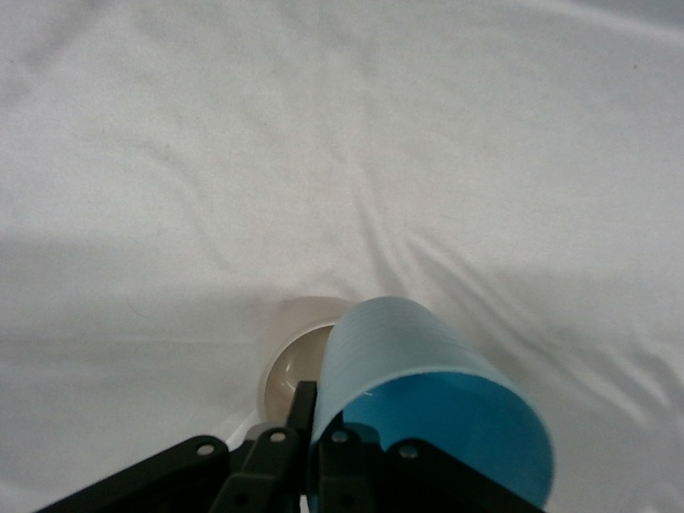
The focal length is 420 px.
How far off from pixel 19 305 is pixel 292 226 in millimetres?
196

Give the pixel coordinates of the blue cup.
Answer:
(428, 375)

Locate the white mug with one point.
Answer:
(295, 364)

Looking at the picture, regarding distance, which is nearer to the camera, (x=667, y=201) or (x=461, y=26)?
(x=461, y=26)

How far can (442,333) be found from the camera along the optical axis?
0.516 ft

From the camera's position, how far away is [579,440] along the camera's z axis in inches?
15.37

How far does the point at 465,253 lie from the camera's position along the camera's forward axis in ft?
1.138

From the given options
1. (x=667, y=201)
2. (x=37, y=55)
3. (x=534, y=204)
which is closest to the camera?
(x=37, y=55)

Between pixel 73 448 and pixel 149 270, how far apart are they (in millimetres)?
143

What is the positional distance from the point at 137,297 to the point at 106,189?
0.079 metres

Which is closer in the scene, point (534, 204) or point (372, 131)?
point (372, 131)

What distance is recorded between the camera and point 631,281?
1.253ft

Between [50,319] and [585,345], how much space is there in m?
0.440

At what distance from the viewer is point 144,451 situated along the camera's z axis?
312 mm

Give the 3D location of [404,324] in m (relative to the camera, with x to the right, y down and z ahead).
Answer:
(0.022, 0.023, 0.154)

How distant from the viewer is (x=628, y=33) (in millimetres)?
354

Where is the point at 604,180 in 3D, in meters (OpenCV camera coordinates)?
(0.230, -0.072, 0.365)

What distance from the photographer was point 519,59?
1.107ft

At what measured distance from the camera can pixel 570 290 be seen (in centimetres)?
37.0
